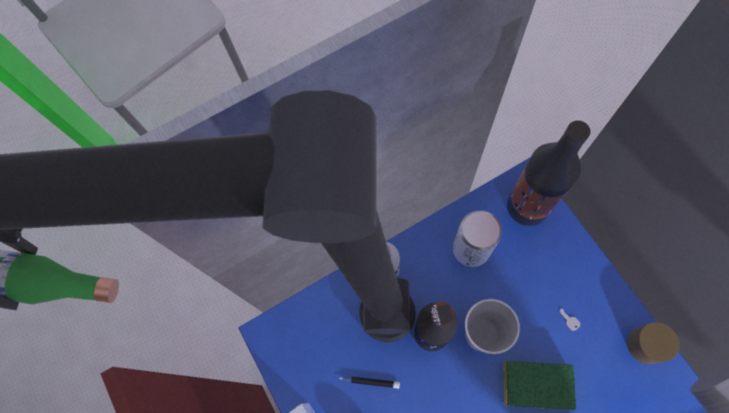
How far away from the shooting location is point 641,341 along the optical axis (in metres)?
0.884

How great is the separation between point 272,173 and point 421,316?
0.523 meters

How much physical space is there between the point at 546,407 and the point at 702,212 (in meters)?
0.512

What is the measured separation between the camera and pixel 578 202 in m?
1.501

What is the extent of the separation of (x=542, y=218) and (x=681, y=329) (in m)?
0.667

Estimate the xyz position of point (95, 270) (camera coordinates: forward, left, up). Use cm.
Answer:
(190.7, 91.3, -21.8)

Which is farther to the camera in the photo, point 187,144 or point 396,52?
point 396,52

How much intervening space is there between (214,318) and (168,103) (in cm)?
83.9

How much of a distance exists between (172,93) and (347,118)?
1.951 meters

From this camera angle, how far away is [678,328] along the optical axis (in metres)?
1.371

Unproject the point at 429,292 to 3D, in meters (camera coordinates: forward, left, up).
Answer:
(0.978, -0.113, -0.151)

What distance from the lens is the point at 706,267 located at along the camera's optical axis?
3.773 ft

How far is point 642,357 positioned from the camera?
0.896 m

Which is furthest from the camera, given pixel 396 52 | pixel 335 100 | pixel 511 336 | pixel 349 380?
pixel 349 380

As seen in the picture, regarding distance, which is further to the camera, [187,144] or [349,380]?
[349,380]

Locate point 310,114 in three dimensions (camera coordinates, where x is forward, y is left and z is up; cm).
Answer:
(34.1, 3.3, 5.6)

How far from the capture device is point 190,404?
41.52 inches

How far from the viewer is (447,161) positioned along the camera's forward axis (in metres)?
1.206

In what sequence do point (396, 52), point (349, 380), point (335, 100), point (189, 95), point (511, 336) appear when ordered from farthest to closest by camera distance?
point (189, 95) → point (349, 380) → point (511, 336) → point (396, 52) → point (335, 100)

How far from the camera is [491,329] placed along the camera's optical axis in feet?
3.111

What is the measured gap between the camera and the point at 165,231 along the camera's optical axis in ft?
2.618

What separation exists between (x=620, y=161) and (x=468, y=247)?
55.2 centimetres

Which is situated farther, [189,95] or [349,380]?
[189,95]
